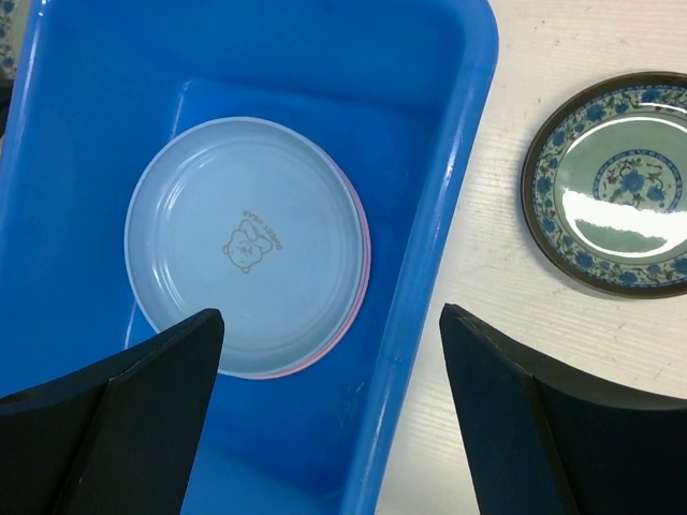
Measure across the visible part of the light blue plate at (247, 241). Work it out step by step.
True span ≈ 19.8 cm
Opposite edges: (141, 175), (350, 311)
Span in pixels = √((350 - 141)² + (311 - 175)²) = 249 px
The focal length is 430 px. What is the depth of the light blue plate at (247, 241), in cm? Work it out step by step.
Depth = focal length × true span / span in pixels = 430 × 19.8 / 249 = 34.2 cm
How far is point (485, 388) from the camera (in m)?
0.10
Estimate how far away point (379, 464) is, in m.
0.22
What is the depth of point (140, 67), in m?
0.35
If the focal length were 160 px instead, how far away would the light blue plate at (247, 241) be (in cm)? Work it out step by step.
Depth = focal length × true span / span in pixels = 160 × 19.8 / 249 = 12.7 cm
